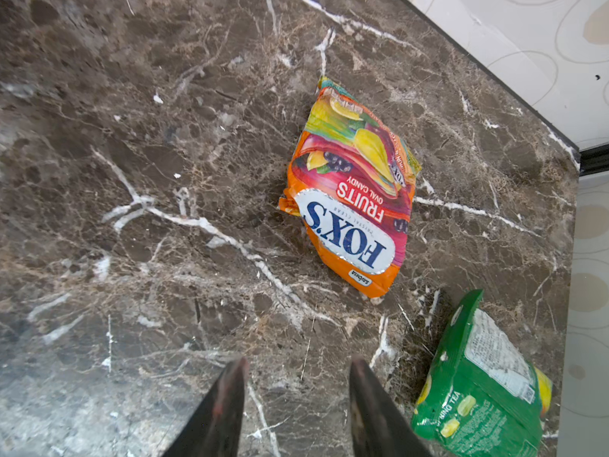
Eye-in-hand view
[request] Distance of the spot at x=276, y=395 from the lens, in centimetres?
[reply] ~20.4 centimetres
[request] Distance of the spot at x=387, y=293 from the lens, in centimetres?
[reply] ~25.3 centimetres
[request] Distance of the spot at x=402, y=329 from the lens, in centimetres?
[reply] ~25.5 centimetres
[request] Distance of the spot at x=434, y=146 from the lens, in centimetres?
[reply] ~29.6 centimetres
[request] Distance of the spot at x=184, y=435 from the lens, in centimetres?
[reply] ~6.1 centimetres
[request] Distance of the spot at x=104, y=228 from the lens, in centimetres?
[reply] ~17.1 centimetres
